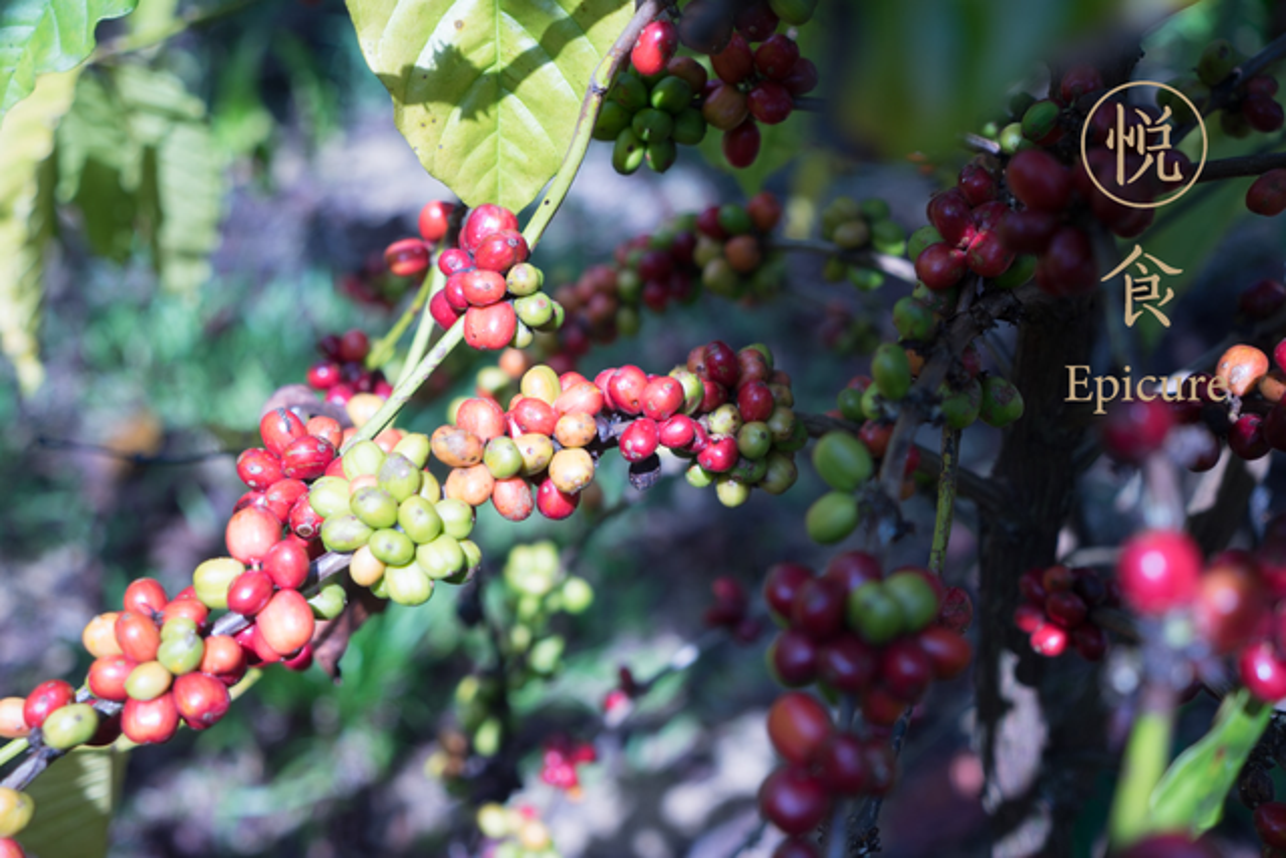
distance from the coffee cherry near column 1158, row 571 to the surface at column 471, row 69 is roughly 235mm
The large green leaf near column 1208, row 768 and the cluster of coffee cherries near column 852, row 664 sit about 74mm from each other.
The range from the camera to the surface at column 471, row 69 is 328mm.
